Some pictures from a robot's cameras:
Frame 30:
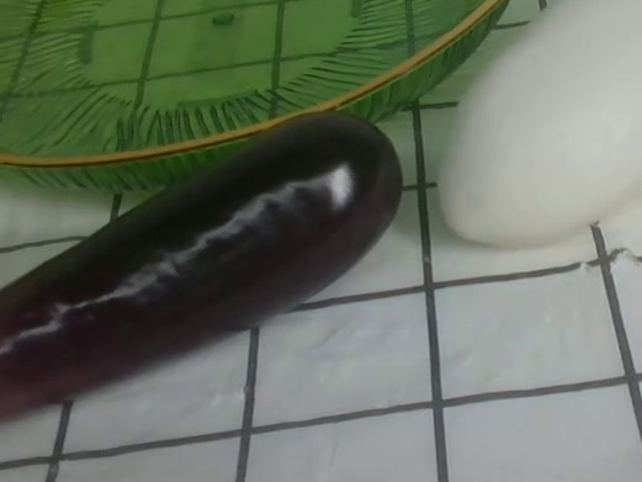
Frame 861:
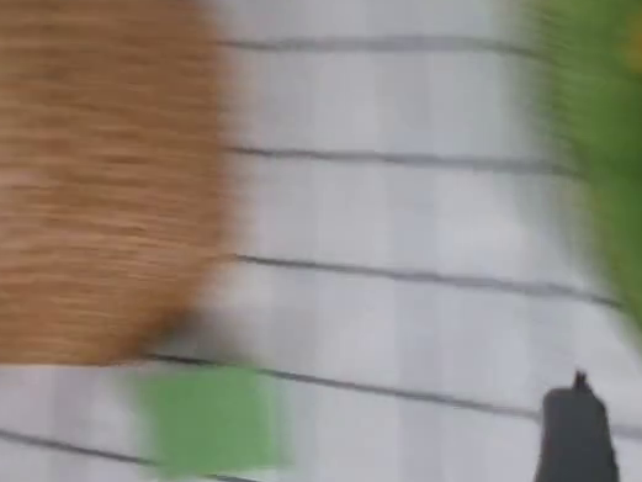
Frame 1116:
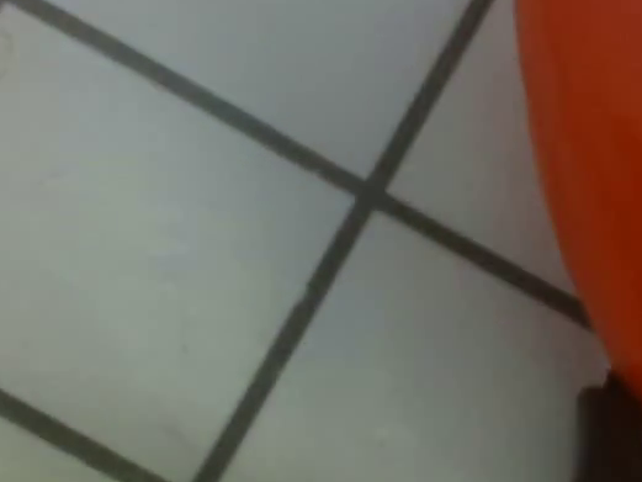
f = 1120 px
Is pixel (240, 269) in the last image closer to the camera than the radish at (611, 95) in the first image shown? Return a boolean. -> true
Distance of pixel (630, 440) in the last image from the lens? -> around 10.8 cm
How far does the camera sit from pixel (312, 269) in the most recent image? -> around 13.8 cm
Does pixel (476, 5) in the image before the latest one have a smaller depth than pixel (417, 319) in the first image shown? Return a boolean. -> false
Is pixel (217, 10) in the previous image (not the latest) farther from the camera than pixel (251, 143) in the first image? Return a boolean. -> true
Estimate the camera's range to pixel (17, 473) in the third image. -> around 13.6 cm
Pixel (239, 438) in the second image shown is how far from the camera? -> around 38.3 cm
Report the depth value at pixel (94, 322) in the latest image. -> around 13.8 cm
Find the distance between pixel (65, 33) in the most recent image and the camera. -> around 14.2 cm
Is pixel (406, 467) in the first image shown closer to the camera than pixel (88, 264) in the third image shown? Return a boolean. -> false
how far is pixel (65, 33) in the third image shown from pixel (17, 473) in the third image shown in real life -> around 5.3 cm
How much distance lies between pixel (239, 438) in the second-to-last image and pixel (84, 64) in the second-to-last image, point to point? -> around 13.3 cm
